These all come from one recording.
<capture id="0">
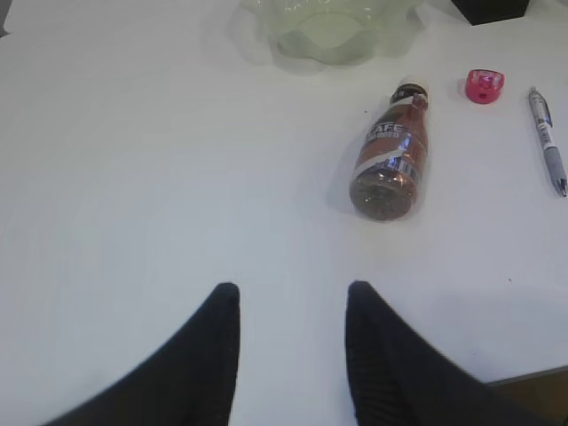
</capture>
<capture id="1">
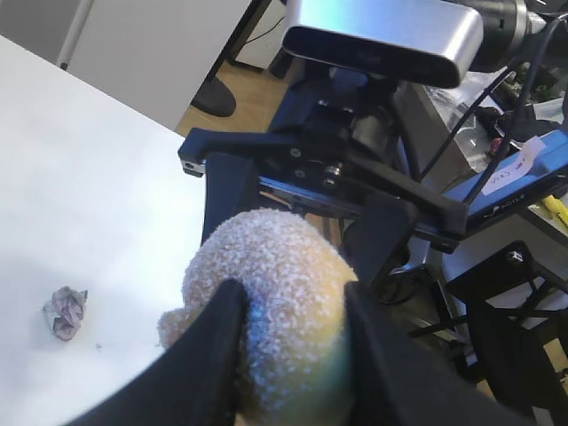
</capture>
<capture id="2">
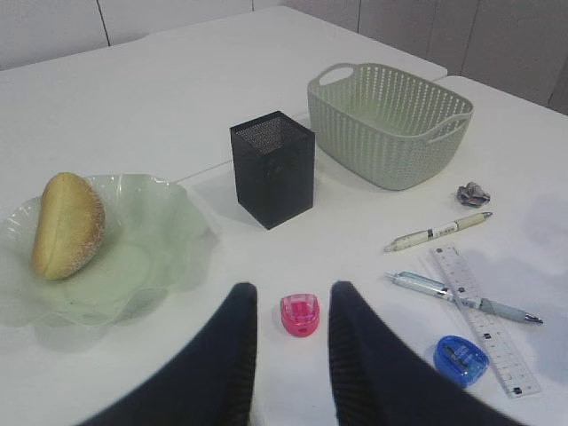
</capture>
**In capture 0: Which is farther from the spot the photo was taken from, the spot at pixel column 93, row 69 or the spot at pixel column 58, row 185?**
The spot at pixel column 93, row 69.

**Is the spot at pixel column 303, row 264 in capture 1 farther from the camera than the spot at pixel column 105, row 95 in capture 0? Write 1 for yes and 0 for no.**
0

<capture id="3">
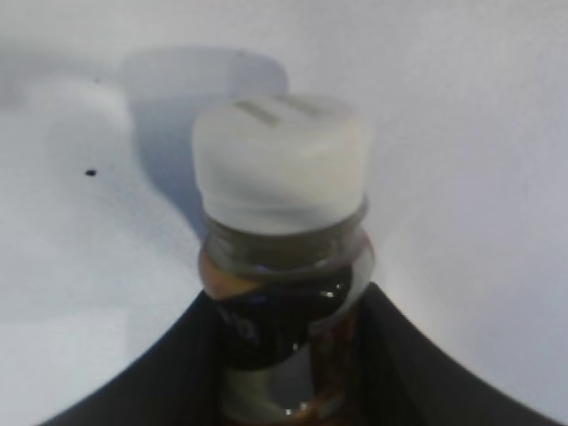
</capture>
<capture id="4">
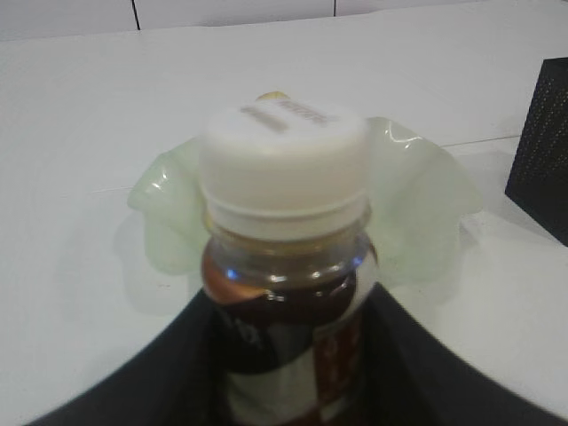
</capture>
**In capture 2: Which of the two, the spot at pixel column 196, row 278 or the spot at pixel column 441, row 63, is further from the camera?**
The spot at pixel column 441, row 63.

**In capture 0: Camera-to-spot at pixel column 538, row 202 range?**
Approx. 398 mm.

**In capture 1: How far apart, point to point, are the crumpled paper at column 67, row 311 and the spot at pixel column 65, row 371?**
Approx. 49 mm.

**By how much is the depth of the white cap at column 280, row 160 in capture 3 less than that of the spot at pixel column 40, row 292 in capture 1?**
308 mm.

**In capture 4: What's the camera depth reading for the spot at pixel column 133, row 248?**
Approx. 319 mm.

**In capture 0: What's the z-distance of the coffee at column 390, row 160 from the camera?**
Approx. 363 mm.

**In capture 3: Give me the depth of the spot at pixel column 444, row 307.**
Approx. 142 mm.

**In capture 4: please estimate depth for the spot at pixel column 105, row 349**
Approx. 248 mm.

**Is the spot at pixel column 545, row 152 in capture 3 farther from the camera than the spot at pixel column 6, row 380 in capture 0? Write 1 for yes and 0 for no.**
0

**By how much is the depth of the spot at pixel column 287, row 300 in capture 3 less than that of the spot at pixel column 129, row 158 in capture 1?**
507 mm.

